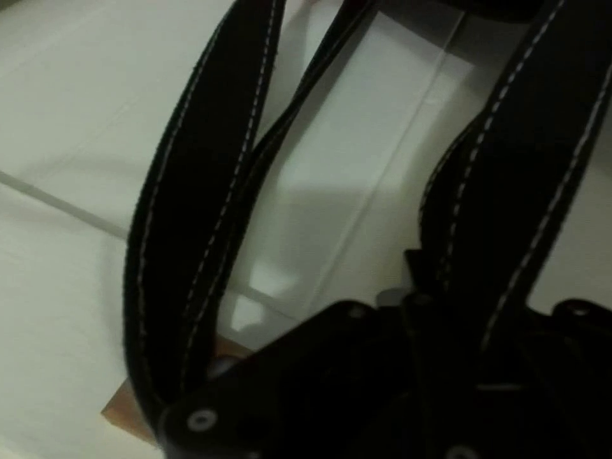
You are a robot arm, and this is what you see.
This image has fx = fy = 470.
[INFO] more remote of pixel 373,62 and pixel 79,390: pixel 373,62
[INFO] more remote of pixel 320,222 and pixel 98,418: pixel 320,222
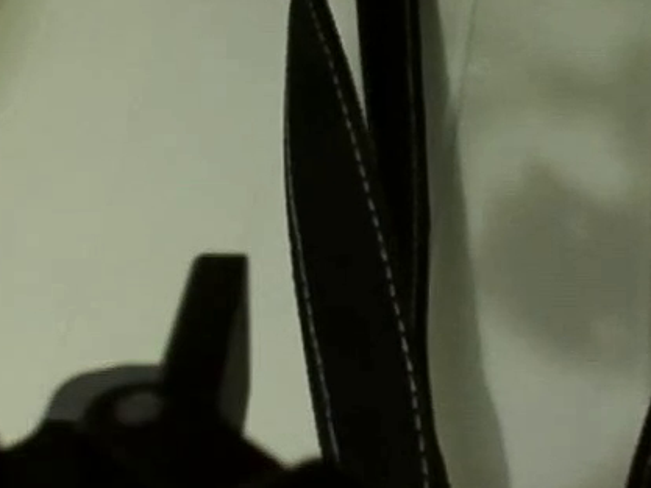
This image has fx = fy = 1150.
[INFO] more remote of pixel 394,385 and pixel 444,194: pixel 444,194
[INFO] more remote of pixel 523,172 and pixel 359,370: pixel 523,172
